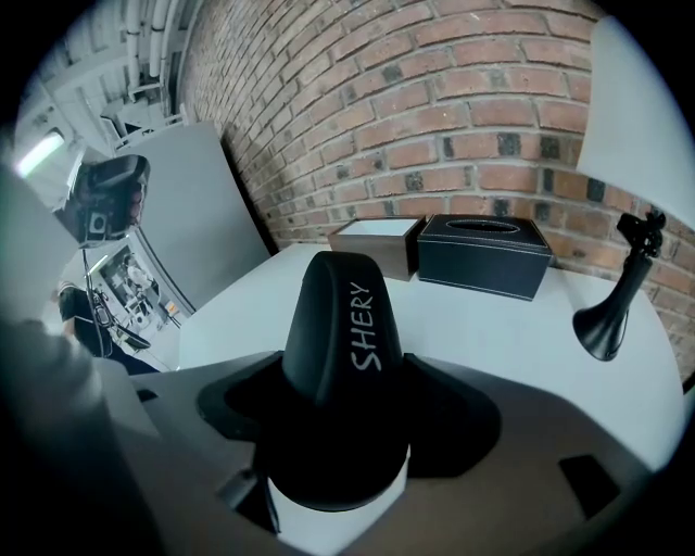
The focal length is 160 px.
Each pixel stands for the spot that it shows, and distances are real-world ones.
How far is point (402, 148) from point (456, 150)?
0.363 feet

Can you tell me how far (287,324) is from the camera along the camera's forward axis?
0.322m

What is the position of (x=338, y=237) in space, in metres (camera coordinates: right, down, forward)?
(-0.018, -0.089, 0.375)

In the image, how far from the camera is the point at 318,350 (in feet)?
0.291

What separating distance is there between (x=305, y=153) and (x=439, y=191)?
40.5cm

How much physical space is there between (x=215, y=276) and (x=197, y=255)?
141 millimetres

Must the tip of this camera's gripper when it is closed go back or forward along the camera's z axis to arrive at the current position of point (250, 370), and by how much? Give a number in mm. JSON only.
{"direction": "back", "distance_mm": 30}

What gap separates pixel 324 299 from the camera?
105 mm

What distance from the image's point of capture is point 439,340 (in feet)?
0.658

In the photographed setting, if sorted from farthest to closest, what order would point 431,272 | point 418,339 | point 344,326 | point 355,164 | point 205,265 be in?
1. point 205,265
2. point 355,164
3. point 431,272
4. point 418,339
5. point 344,326

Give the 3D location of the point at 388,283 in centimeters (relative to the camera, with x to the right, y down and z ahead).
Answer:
(8.8, 1.8, 33.2)

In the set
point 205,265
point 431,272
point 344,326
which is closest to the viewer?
point 344,326

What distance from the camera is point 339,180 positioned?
43.0 cm

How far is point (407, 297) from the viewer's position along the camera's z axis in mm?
286

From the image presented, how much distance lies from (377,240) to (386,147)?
0.219 metres

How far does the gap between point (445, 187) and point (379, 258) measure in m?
0.206

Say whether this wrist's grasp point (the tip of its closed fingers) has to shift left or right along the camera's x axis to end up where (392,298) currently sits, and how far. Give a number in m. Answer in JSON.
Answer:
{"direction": "right", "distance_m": 0.094}

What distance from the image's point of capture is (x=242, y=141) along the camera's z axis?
56.3cm

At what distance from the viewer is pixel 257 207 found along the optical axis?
0.830 metres

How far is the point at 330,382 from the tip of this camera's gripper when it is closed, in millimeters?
28

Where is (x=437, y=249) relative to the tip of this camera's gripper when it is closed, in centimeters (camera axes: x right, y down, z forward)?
(15.6, -9.6, 13.9)

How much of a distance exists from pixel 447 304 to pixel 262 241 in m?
0.912

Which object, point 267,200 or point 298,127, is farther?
point 267,200

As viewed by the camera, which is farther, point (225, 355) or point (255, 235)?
point (255, 235)

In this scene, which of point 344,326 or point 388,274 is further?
point 388,274

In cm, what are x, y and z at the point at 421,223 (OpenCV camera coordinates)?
(16.0, -11.0, 31.7)

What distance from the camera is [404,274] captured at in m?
0.312
